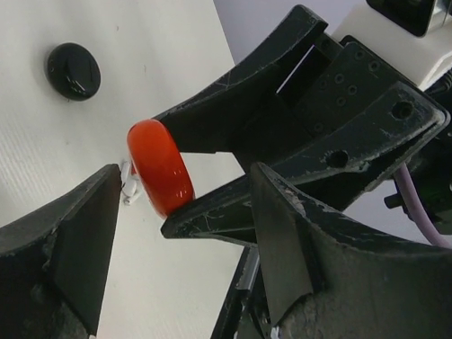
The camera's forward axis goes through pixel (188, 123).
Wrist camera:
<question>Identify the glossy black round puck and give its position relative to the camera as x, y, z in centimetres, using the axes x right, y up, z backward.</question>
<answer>(-9.2, 3.7, -27.9)</answer>
